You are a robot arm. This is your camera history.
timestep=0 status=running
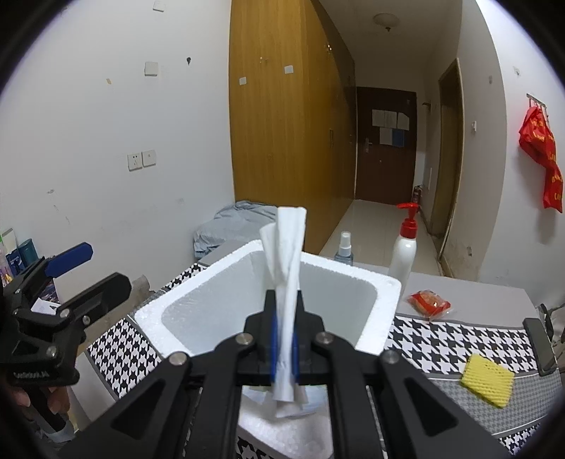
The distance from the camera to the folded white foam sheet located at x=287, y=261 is 0.11m.
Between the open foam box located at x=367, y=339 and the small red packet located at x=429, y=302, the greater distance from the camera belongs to the small red packet.
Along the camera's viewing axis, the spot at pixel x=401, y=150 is 2.97m out.
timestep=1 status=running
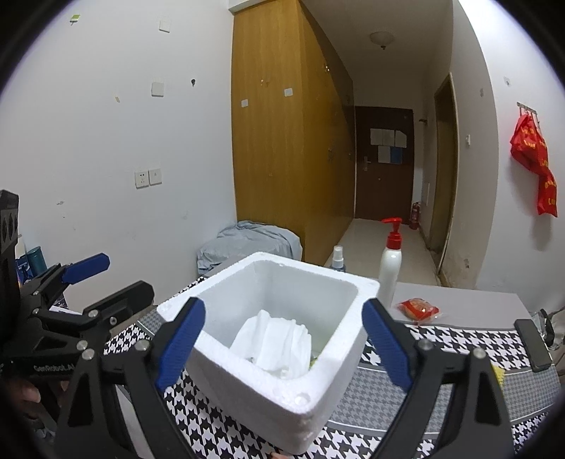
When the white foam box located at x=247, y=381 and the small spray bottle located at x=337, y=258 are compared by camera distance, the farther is the small spray bottle.
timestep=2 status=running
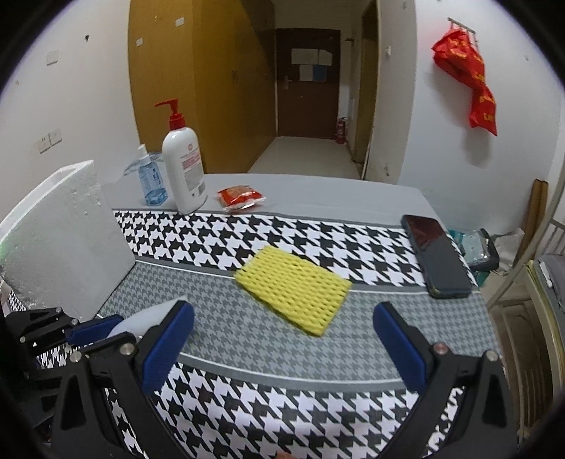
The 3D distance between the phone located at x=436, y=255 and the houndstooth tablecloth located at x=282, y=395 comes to 0.26m.
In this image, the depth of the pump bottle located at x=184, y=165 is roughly 0.30m.
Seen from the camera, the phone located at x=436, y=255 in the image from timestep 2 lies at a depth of 0.25m.
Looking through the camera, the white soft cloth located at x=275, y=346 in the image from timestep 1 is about 0.20m away.
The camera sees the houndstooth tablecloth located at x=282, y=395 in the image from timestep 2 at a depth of 0.15m.
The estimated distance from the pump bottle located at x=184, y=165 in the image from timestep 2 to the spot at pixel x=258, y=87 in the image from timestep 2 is 2.58m.
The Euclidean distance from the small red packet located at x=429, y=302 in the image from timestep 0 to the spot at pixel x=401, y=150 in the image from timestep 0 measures 3.52m.
